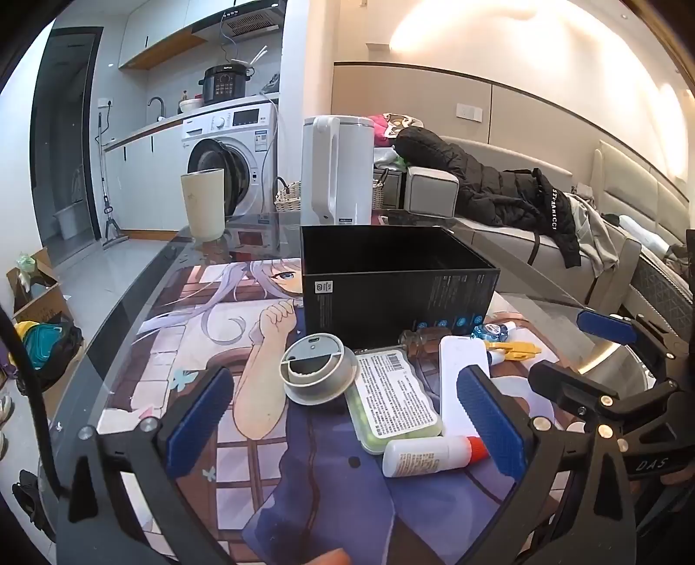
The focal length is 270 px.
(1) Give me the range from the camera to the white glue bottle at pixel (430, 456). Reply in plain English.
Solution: The distance from the camera to the white glue bottle at pixel (430, 456) is 4.8 inches.
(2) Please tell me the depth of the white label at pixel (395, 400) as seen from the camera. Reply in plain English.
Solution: The depth of the white label at pixel (395, 400) is 6.3 inches.
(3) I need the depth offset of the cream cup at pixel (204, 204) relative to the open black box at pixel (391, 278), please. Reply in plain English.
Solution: Behind the open black box at pixel (391, 278), at a greater camera distance, sits the cream cup at pixel (204, 204), by 8.3 inches.
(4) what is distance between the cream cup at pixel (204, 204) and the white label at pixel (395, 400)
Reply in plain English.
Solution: A string stretched from the cream cup at pixel (204, 204) to the white label at pixel (395, 400) would measure 17.2 inches.
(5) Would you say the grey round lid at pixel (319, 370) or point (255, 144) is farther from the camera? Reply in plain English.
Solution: Of the grey round lid at pixel (319, 370) and point (255, 144), the more distant from the viewpoint is point (255, 144).
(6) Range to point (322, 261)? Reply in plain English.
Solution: The distance between the lens and point (322, 261) is 12.0 inches.
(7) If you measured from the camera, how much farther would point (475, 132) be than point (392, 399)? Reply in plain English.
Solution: From the viewpoint, point (475, 132) is farther than point (392, 399) by approximately 45.9 inches.
